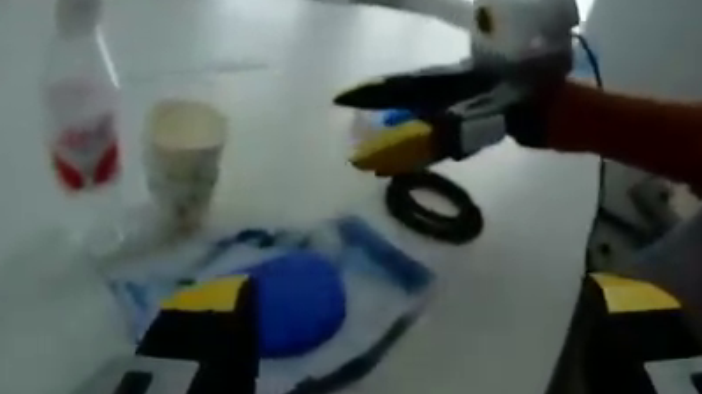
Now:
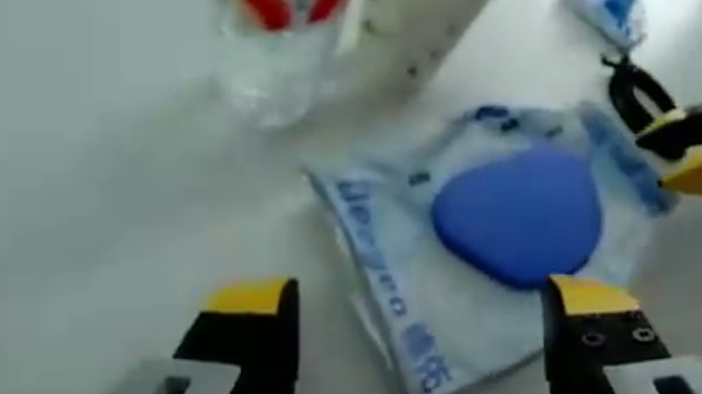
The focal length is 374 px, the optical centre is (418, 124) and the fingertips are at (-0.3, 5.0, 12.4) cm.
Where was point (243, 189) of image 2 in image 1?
[78, 296]
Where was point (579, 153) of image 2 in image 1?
[329, 255]
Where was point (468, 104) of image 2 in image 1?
[232, 230]
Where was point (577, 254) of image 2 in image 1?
[317, 330]
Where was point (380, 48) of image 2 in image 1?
[158, 197]
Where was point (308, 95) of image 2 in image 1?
[117, 233]
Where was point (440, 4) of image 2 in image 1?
[179, 162]
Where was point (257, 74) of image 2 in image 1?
[79, 220]
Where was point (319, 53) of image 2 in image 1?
[113, 204]
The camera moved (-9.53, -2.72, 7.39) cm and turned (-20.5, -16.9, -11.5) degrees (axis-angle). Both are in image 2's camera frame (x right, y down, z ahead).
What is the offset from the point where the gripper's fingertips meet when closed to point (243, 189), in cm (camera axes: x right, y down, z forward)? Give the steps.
In image 1: (78, 296)
Lens distortion: too large to triangulate
Depth by eye ≈ 14.7 cm
Right of the camera ≈ -7.5 cm
Down from the camera ≈ 2.8 cm
Offset = (right, down, depth) − fingertips = (-7.5, 2.8, 14.7) − (-0.3, 5.0, 12.4) = (-7.2, -2.2, 2.3) cm
Between the fingers? no
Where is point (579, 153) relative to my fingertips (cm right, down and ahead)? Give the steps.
In image 1: (329, 255)
Lens distortion: too large to triangulate
Depth by eye ≈ 22.5 cm
Right of the camera ≈ 10.4 cm
Down from the camera ≈ 1.9 cm
Offset = (right, down, depth) − fingertips = (10.4, 1.9, 22.5) − (-0.3, 5.0, 12.4) = (10.7, -3.1, 10.1) cm
Between the fingers? no
